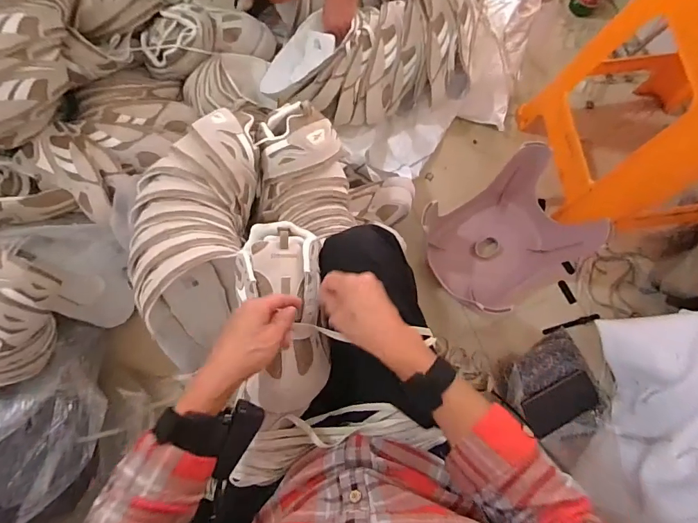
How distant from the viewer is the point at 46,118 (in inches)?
29.84

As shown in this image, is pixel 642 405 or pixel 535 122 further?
pixel 535 122

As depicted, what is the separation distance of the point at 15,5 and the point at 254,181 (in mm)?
474

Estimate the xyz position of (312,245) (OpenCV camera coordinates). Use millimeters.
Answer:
(-47, -20, 519)

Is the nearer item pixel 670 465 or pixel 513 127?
pixel 670 465

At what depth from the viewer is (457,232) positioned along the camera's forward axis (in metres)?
0.951

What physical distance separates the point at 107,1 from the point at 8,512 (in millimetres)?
983

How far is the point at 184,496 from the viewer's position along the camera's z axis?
0.353 meters

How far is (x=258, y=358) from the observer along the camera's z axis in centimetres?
39.1

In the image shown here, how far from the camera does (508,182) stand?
86.9 centimetres

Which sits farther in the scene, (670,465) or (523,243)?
(523,243)

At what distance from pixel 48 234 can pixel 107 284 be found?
6.28 inches

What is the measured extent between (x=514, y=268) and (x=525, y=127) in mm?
360

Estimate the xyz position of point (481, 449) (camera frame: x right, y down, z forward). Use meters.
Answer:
(0.118, 0.167, 0.359)

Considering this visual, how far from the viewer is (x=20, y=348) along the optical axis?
0.678m

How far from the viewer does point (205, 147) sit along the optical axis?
2.004 feet

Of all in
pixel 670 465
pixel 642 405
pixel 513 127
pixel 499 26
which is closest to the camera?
pixel 670 465

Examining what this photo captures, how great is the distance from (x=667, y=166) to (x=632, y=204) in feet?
0.332

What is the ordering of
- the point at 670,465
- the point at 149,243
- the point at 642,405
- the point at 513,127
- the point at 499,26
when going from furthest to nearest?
the point at 513,127 → the point at 499,26 → the point at 642,405 → the point at 670,465 → the point at 149,243

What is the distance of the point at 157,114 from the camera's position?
33.16 inches

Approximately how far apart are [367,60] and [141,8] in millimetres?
502

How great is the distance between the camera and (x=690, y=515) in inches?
26.93

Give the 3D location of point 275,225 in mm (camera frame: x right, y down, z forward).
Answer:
(-102, -49, 558)
